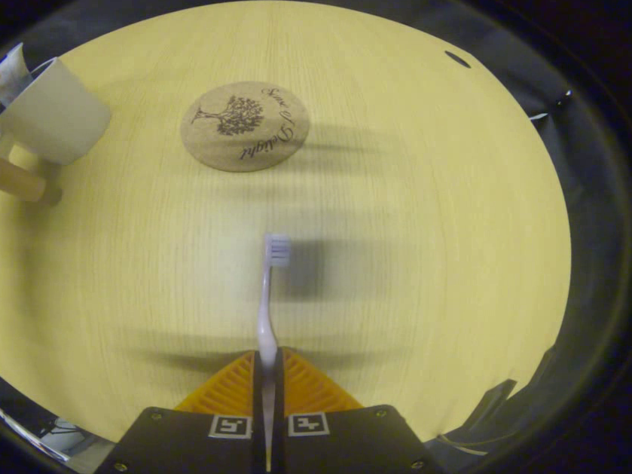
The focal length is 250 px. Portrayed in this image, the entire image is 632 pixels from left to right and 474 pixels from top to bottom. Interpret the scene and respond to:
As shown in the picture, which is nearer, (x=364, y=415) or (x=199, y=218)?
(x=364, y=415)

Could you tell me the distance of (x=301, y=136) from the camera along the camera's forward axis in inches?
7.23

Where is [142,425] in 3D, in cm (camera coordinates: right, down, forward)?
(-5.3, 7.0, 4.2)

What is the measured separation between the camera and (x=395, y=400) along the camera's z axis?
17.0 cm

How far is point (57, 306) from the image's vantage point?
115 mm

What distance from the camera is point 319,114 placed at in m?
0.192

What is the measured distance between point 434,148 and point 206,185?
0.704 feet

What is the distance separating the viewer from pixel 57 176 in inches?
5.03

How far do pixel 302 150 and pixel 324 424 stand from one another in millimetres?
191

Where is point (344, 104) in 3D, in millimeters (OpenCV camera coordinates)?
(34, -140, 201)

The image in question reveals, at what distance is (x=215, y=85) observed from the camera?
174mm

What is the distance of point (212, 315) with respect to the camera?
149 millimetres

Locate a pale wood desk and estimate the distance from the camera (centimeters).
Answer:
[387, 273], 18.5 centimeters

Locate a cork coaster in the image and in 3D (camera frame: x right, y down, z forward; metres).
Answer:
(245, 126), at (-0.049, -0.100, 0.172)

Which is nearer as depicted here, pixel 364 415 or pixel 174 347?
pixel 364 415

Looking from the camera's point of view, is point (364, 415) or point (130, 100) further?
point (130, 100)

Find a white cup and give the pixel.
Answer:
[54, 120]

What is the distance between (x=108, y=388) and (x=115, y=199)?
18.9cm

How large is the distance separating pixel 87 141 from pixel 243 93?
144mm

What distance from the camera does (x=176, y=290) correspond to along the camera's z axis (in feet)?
0.478
